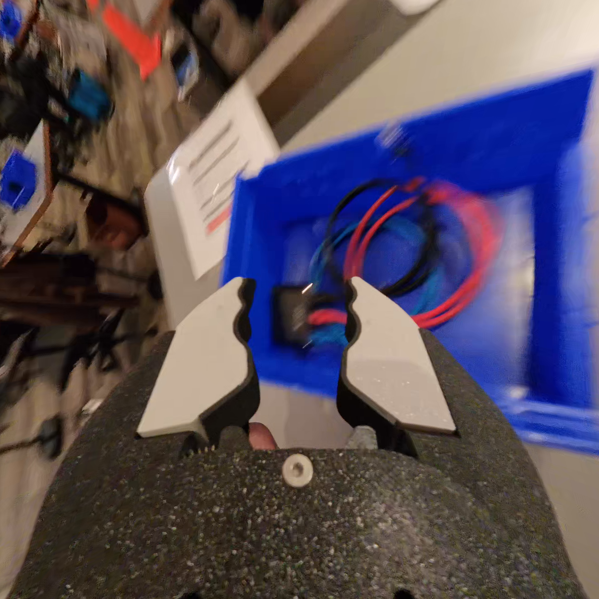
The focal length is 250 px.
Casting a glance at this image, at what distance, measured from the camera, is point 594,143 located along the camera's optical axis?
215 mm

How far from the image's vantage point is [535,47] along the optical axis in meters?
0.244

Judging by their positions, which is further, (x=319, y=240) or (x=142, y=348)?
(x=142, y=348)

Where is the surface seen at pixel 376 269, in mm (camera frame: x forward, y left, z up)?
(292, -89, 35)

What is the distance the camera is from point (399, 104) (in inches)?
11.94

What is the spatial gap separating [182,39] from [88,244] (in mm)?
2155

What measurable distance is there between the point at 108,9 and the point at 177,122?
1125 mm

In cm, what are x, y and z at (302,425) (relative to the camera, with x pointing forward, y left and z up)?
(30.7, -0.3, -15.4)

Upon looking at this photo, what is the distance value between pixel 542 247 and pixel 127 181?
311.3 cm

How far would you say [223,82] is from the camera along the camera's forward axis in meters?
1.597

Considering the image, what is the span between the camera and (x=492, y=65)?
0.260 metres

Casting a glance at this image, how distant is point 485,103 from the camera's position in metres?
0.171

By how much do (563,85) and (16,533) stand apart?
14.435 ft

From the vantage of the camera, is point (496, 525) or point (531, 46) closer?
point (496, 525)

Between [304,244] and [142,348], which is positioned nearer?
[304,244]

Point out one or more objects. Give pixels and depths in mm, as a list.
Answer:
- small black switch (288, 316): 304 mm
- blue bin (551, 259): 195 mm

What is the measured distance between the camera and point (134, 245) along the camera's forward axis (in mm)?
2218

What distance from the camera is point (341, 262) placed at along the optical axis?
0.311 metres
